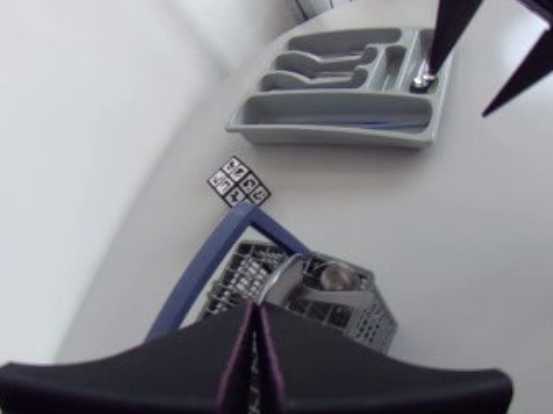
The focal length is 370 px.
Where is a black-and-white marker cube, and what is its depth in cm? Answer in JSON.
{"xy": [236, 185], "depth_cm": 53.1}
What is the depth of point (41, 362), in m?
0.62
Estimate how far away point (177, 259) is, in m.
0.60
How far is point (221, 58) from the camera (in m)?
0.98
